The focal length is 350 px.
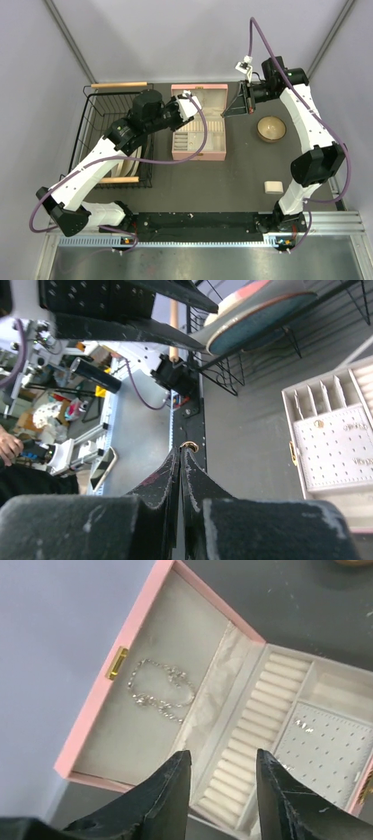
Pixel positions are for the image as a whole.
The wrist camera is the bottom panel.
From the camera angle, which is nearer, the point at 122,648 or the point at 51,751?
the point at 122,648

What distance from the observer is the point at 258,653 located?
44.5 centimetres

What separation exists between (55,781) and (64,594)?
34.1cm

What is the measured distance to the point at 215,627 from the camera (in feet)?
1.35

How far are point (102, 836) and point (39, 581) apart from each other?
0.57 meters

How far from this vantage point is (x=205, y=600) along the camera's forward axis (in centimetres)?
39.0

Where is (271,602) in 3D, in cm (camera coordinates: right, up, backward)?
(13.6, 15.4, -55.4)

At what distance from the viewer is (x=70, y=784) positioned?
2.188 ft

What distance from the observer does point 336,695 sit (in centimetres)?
41.1

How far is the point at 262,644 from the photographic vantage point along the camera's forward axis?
444 millimetres

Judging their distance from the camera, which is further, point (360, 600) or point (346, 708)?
point (360, 600)

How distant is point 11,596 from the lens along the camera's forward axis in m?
0.54

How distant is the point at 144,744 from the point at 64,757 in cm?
8.8

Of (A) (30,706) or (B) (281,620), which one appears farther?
(A) (30,706)

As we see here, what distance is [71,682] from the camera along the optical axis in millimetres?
650

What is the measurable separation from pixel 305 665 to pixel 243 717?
100 mm

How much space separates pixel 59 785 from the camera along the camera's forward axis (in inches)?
27.02

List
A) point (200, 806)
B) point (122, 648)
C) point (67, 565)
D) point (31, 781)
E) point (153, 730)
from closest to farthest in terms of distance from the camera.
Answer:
point (122, 648), point (153, 730), point (200, 806), point (67, 565), point (31, 781)

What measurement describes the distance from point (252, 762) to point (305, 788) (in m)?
0.33

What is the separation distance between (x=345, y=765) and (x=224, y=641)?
19.7 centimetres

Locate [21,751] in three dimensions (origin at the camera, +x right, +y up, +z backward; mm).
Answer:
(-279, -89, -618)

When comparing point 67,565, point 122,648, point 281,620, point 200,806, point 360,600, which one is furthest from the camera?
point 67,565

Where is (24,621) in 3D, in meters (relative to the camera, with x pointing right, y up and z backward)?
(-0.244, 0.118, -0.560)
